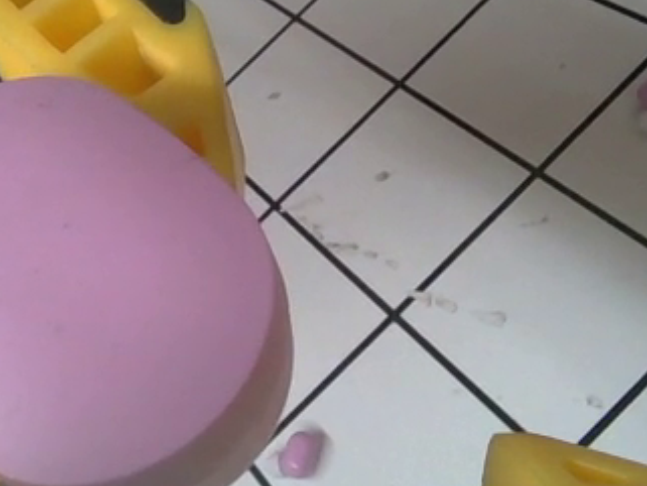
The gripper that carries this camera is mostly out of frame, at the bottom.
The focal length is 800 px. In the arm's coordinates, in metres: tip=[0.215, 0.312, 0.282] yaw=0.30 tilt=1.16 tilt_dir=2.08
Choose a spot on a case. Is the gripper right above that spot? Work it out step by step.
Case: at (65, 301)
Going straight down, the gripper lands at: (240, 479)
Offset right in the picture ≈ -0.006 m
Offset up in the picture ≈ 0.011 m
Picture right, in the arm's axes = (cos(yaw), sin(yaw)) = (cos(0.30), sin(0.30)) = (0.955, 0.296)
Picture up, in the arm's axes = (-sin(yaw), cos(yaw)) = (-0.296, 0.955)
Move = offset right × picture right + offset up × picture up = -0.006 × (0.955, 0.296) + 0.011 × (-0.296, 0.955) = (-0.009, 0.009) m
Goal = tip + move = (0.215, 0.312) + (-0.009, 0.009) = (0.206, 0.321) m
Length of the move = √((-0.009)² + 0.009²) = 0.013 m
Lined up (within 0.02 m)? 0.013 < 0.02, so yes
